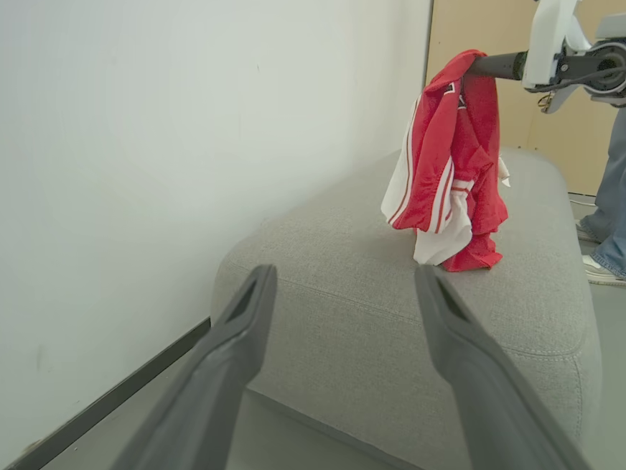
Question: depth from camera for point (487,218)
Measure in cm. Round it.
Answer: 42

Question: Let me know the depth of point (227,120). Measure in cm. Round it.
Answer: 87

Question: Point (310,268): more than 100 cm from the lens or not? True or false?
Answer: False

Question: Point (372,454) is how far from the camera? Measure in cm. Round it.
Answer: 59

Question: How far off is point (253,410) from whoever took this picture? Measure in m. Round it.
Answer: 0.72

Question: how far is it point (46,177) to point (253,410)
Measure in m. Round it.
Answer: 0.56

